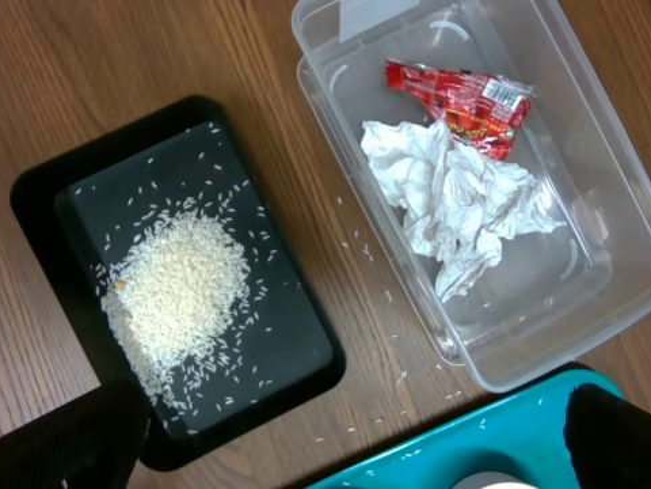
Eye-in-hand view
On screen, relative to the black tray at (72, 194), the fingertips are lower.
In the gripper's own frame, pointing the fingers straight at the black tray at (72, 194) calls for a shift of 25 centimeters left and 6 centimeters down.
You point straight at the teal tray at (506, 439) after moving 14 centimeters right and 28 centimeters down.
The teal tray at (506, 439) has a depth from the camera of 42 centimeters.
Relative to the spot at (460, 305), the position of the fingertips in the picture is lower.
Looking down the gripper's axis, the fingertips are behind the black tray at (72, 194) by 30 centimeters.
